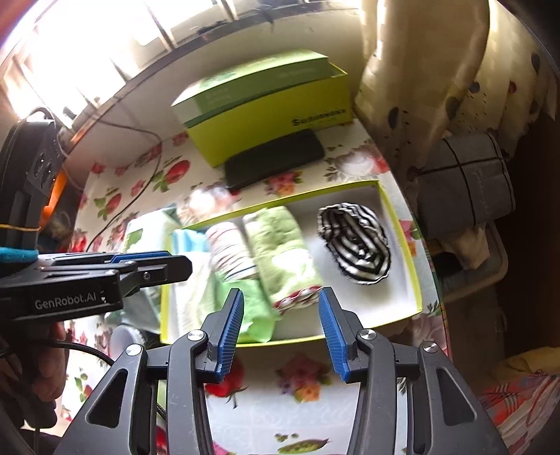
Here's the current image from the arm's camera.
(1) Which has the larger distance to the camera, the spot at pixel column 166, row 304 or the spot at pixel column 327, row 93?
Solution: The spot at pixel column 327, row 93.
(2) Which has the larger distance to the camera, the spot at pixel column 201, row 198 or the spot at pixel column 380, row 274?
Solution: The spot at pixel column 201, row 198.
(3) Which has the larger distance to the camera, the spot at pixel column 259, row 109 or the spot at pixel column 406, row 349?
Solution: The spot at pixel column 259, row 109.
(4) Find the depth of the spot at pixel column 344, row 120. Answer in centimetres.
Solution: About 32.9 centimetres.
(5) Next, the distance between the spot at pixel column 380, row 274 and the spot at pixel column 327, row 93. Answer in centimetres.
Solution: About 27.9 centimetres.
